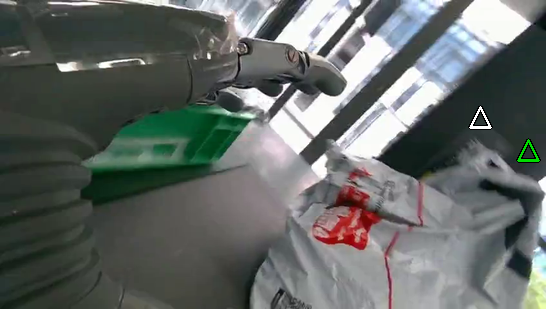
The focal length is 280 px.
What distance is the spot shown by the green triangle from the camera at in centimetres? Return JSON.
{"answer_cm": 25.3}
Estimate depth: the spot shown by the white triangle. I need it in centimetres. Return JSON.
{"answer_cm": 26.5}
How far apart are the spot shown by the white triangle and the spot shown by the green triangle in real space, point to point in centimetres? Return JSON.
{"answer_cm": 4.9}
